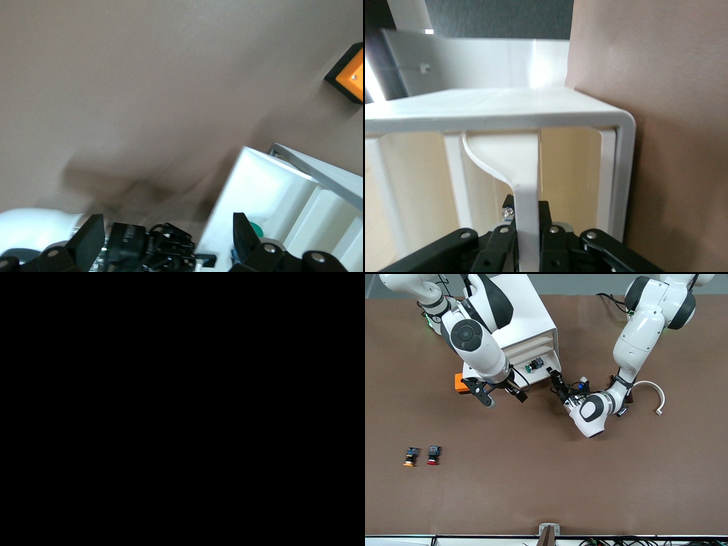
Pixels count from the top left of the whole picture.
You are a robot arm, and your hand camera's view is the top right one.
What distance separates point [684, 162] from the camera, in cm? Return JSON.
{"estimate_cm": 13.4}
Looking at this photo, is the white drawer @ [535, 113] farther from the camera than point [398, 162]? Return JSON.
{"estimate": false}
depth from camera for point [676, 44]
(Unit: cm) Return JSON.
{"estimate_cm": 14.1}
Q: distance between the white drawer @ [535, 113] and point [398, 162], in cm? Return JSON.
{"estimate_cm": 13.7}
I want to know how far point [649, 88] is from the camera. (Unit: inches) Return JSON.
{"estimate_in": 6.8}
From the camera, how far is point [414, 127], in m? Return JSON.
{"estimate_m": 0.175}
